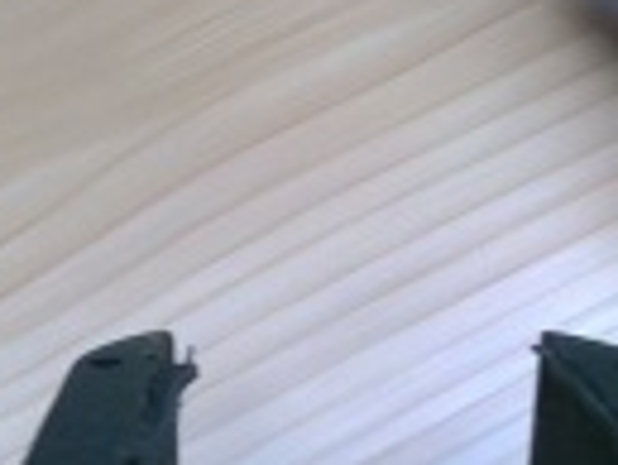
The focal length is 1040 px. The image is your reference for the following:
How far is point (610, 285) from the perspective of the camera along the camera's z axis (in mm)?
151

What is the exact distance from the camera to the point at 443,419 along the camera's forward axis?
137 mm

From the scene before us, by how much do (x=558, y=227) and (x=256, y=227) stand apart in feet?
0.148

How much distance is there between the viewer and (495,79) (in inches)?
7.06

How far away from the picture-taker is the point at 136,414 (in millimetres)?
83

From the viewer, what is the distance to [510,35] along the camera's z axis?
187 millimetres

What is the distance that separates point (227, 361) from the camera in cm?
14.2

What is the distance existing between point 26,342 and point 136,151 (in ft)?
0.128

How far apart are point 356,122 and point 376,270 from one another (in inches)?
1.21

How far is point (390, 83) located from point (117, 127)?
0.046 m

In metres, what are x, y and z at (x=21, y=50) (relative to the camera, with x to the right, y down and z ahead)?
(-0.050, -0.031, 0.184)

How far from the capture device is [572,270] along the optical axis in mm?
153

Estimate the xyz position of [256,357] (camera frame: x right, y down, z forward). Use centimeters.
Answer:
(-0.7, 1.7, 14.2)

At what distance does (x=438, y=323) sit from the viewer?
147mm

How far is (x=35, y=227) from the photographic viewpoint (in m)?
0.157

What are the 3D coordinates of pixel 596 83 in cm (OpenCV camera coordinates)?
(4.7, -2.4, 17.9)

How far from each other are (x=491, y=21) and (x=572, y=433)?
0.113m
